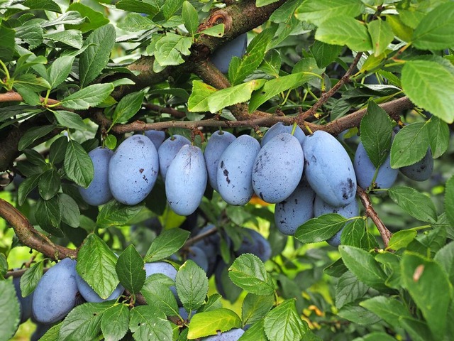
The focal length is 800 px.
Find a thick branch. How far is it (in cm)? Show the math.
Position in the image: (374, 216)
Edge pixels: (357, 187), (389, 243)
Span in the image = √((389 − 357)² + (243 − 187)²) = 64 px
Actual span ≈ 4.2 cm
Distance from the camera = focal length × actual span / span in the image = 800 × 4.2 / 64 = 52.5 cm
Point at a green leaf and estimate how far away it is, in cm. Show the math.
Position in the image: (376, 133)
Edge pixels: (374, 101), (378, 166)
Span in the image = √((378 − 374)² + (166 − 101)²) = 65 px
Actual span ≈ 4.2 cm
Distance from the camera = focal length × actual span / span in the image = 800 × 4.2 / 65 = 51.7 cm
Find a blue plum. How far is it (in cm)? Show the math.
Position in the image: (329, 169)
Edge pixels: (313, 133), (345, 204)
Span in the image = √((345 − 313)² + (204 − 133)²) = 78 px
Actual span ≈ 5.1 cm
Distance from the camera = focal length × actual span / span in the image = 800 × 5.1 / 78 = 52.3 cm
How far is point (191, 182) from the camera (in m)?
0.554
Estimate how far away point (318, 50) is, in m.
0.516
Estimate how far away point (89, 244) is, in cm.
55.1
